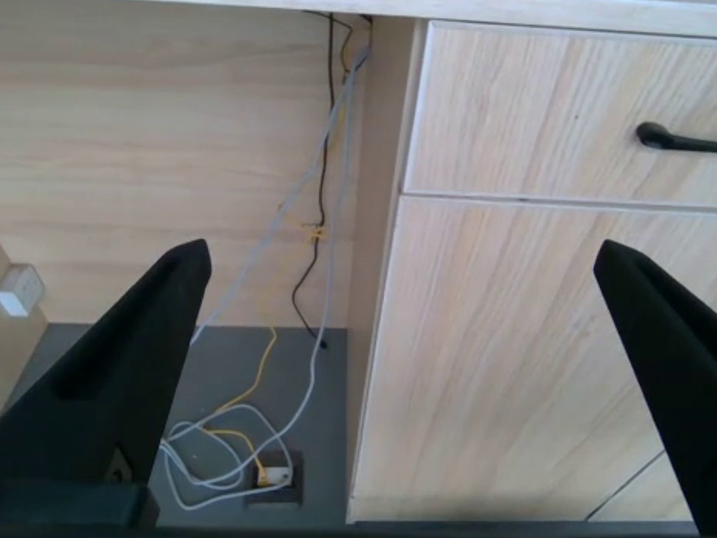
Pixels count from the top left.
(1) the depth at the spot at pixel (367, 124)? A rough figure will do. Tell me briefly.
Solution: 685 millimeters.
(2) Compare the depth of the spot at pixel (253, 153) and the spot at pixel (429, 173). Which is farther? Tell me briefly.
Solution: The spot at pixel (253, 153), by depth.
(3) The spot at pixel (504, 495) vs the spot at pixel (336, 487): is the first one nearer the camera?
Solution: yes
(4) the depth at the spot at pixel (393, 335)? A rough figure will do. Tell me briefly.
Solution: Somewhere near 513 millimeters.
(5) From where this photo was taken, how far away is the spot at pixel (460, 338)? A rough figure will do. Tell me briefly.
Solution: Maybe 517 millimeters.
